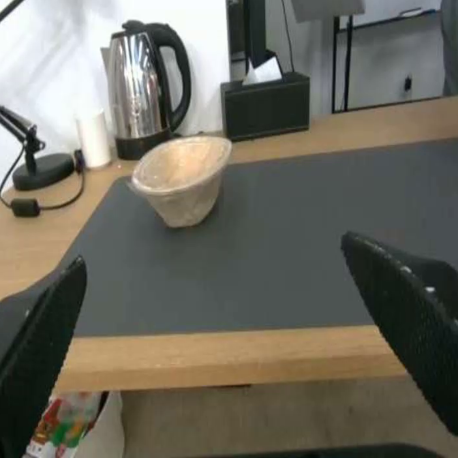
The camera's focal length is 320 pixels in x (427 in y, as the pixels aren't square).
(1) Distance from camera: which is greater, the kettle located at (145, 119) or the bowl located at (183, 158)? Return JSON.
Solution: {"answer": "kettle"}
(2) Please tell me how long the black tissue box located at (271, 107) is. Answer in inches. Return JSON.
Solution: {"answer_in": 8}
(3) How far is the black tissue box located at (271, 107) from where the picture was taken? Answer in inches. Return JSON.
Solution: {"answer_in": 30}
